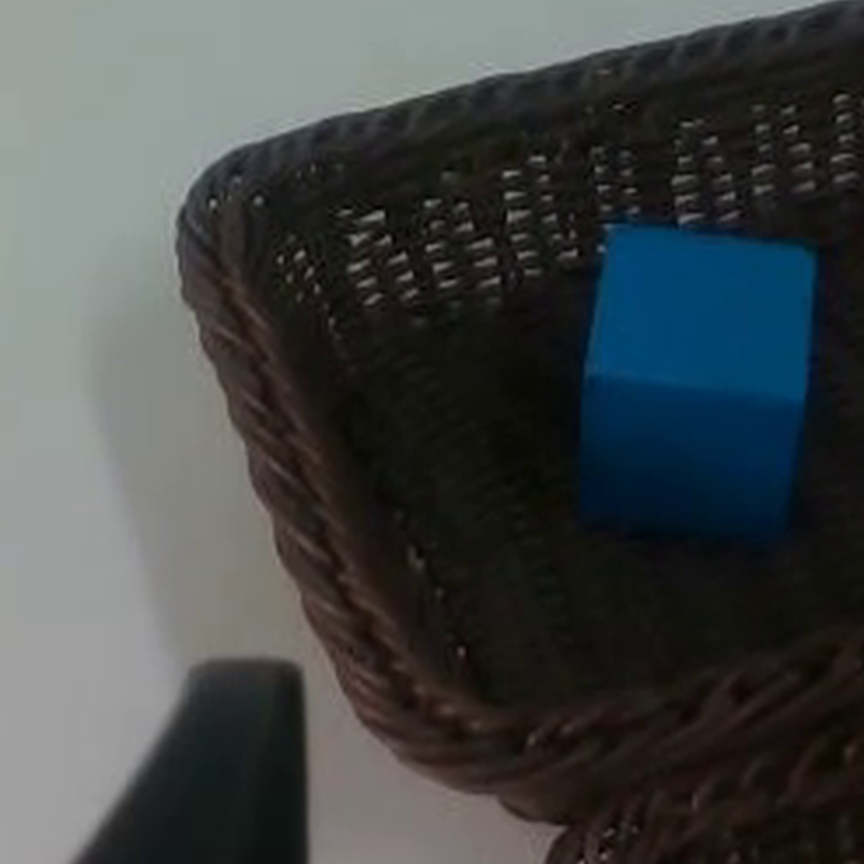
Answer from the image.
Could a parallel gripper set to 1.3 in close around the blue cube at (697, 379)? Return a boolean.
False

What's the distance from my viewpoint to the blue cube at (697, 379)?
47.2 cm

